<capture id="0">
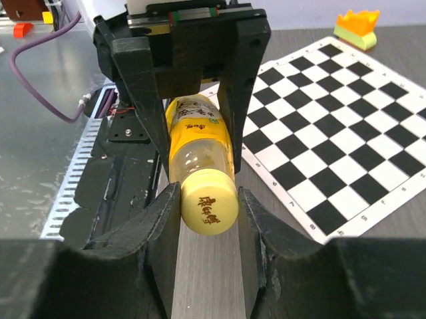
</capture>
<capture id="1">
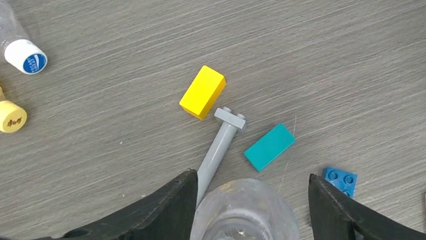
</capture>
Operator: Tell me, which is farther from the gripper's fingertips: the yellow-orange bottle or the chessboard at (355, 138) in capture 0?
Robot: chessboard
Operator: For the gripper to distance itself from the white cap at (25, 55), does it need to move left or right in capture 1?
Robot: right
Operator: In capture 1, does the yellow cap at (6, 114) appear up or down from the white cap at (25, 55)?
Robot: down
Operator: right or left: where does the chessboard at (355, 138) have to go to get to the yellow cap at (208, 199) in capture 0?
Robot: left
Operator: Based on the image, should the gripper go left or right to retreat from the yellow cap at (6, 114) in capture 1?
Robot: right
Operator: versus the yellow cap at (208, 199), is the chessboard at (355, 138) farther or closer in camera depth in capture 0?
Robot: farther
